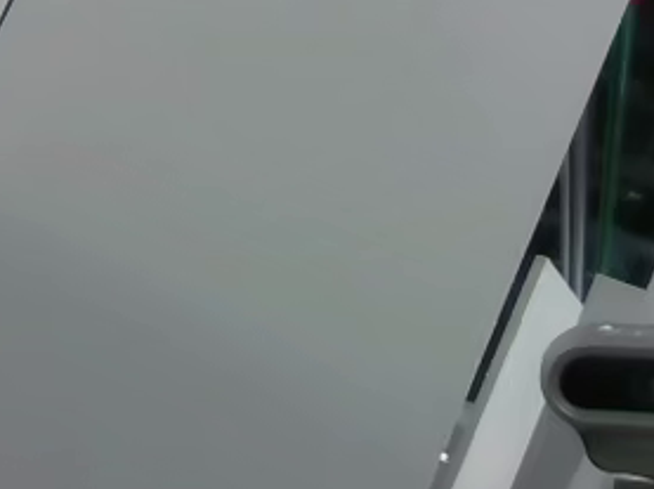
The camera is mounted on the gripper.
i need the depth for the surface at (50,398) Approx. 0.887m
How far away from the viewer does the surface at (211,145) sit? Approx. 0.919m
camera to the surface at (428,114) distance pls Approx. 0.913m
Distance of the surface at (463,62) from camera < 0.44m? No
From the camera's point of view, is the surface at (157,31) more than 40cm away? Yes
